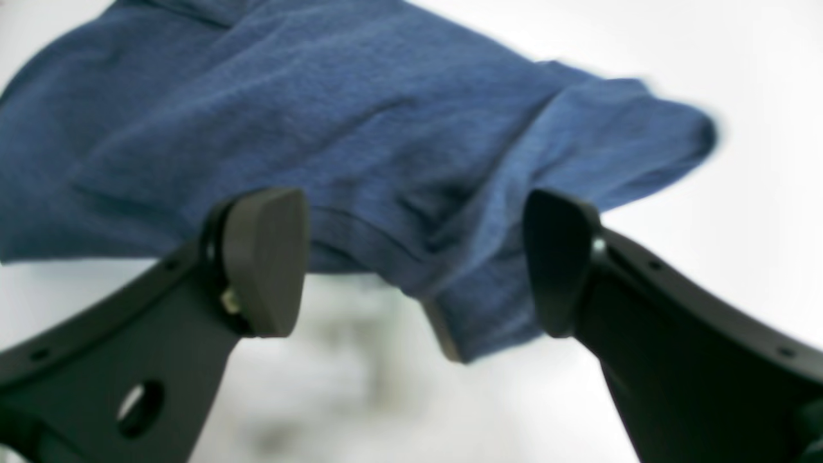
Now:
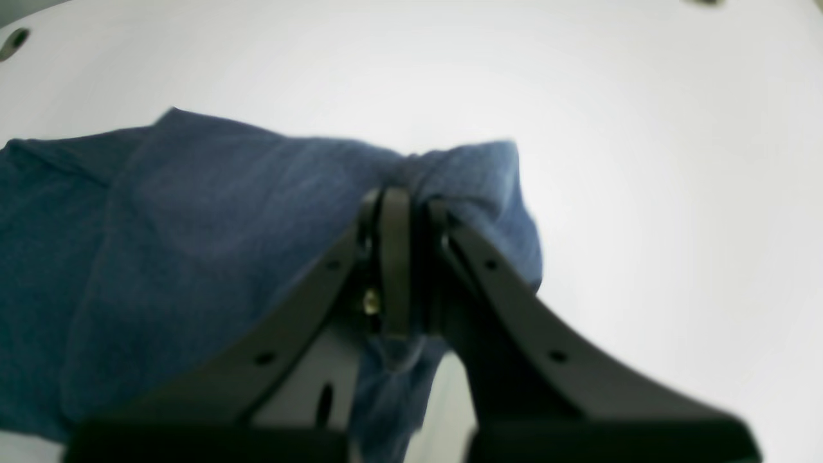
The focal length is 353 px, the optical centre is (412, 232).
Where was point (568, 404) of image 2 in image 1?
on the gripper
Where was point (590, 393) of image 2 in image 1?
on the gripper
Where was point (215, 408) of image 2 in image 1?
on the gripper
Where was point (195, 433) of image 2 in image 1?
on the gripper
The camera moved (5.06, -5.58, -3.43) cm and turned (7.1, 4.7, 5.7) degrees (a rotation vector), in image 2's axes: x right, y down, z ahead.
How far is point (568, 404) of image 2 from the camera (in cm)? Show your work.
Same point in image 1: it moves with the camera, so can't triangulate
Depth ≈ 4.9 cm
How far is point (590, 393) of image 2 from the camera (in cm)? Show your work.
Same point in image 1: it moves with the camera, so can't triangulate
Depth ≈ 5.0 cm
